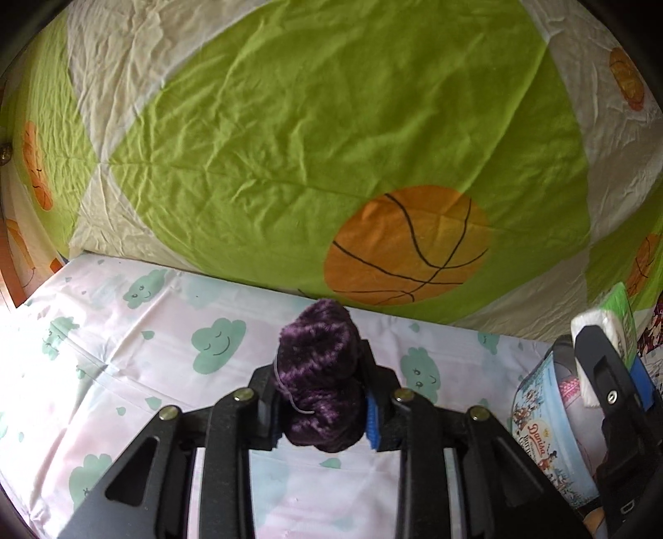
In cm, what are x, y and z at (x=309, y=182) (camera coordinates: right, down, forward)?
(-1.0, -7.4, 17.4)

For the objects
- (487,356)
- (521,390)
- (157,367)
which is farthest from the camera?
(487,356)

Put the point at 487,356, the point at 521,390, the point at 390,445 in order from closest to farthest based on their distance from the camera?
the point at 390,445 < the point at 521,390 < the point at 487,356

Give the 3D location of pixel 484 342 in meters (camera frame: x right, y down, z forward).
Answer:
(0.201, 0.074, 0.266)

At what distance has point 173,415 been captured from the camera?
0.063m

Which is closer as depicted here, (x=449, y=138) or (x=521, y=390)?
(x=449, y=138)

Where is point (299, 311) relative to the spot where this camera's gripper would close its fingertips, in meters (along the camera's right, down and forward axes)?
(-0.025, -0.006, 0.127)

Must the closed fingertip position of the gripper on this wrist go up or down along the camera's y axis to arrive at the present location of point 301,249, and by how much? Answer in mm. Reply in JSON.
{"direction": "up", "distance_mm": 64}

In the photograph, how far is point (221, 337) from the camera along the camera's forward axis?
212 mm

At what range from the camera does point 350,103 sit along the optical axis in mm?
137

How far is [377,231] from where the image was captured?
195mm

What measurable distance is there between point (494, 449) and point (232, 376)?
0.182 meters

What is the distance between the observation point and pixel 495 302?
26.2 cm

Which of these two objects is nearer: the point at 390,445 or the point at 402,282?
the point at 390,445

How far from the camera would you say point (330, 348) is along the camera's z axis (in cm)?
7.5

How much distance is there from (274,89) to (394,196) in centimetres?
11.7

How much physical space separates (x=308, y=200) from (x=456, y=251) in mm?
136

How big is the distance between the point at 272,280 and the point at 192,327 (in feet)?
0.303

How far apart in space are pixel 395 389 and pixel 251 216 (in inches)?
6.60

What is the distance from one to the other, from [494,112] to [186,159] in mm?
243

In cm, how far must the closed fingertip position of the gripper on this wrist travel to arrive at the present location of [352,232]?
10.3

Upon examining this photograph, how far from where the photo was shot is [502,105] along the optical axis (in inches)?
4.69

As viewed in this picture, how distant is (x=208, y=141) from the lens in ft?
0.510

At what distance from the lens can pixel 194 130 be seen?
0.490 feet

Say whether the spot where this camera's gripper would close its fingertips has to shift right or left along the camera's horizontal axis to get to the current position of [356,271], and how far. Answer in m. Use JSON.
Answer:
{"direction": "right", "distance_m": 0.030}

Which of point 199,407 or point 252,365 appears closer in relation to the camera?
point 199,407

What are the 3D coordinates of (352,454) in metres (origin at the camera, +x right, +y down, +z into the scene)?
(0.020, 0.117, 0.145)
